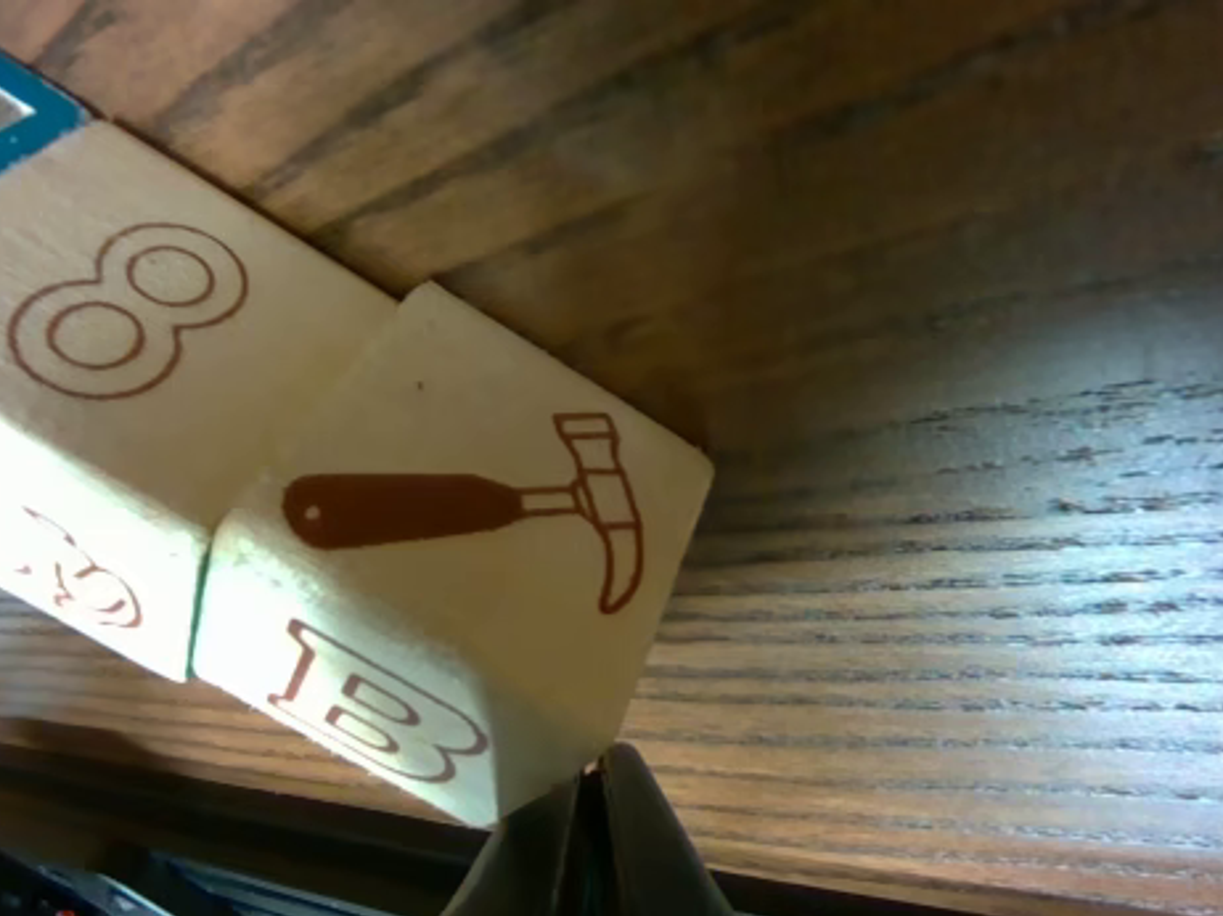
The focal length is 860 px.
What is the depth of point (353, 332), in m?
0.07
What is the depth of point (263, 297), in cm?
7.2
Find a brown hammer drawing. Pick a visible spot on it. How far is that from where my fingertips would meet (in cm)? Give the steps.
Where the fingertips would meet: pixel (583, 788), depth ≈ 9.5 cm
Brown hammer drawing: pixel (356, 512), depth ≈ 6.4 cm
Ahead = object depth − fingertip depth = 6.4 − 9.5 = -3.1 cm
Right of the fingertips ≈ -1.7 cm
Down from the fingertips ≈ -3.2 cm
Total distance = √(ahead² + right² + down²) = √((-3.1)² + (-1.7)² + (-3.2)²) = 4.8 cm
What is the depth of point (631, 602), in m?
0.07
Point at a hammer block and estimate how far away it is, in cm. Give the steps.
Position in the image: (448, 551)
Edges: (278, 457), (636, 678)
Size in pixels = √((636 − 278)² + (678 − 457)²) = 421 px
True size ≈ 3.2 cm
Depth = focal length × true size / size in pixels = 860 × 3.2 / 421 = 6.5 cm
